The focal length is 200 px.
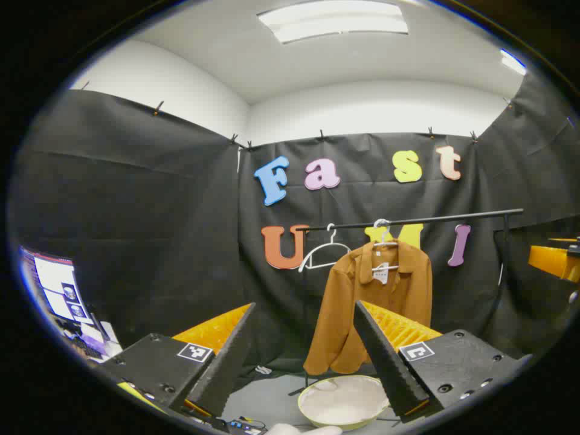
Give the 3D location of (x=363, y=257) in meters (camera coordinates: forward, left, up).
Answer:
(0.549, -0.223, -0.138)

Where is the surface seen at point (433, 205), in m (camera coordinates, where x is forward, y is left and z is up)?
(0.864, -0.797, 0.082)

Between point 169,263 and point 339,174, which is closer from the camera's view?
point 169,263

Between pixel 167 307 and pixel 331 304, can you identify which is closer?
pixel 331 304

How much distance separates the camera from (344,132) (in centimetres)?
112.9

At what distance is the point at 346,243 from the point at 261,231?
50.8 cm

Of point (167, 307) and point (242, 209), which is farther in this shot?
point (242, 209)

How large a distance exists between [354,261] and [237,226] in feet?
2.613

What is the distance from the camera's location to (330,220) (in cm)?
106.8

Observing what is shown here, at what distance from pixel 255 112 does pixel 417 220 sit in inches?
82.40

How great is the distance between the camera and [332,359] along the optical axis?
0.532 meters

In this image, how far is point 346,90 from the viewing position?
1.505 meters

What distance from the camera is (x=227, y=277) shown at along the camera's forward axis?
1.003 m

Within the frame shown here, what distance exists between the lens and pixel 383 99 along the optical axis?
1349 millimetres

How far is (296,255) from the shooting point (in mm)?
1089

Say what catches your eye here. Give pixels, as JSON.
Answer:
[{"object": "grey floor", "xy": [267, 399]}, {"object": "white hanger", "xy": [385, 241]}]

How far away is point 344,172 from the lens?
107.3 centimetres

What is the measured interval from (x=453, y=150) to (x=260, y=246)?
4.684ft
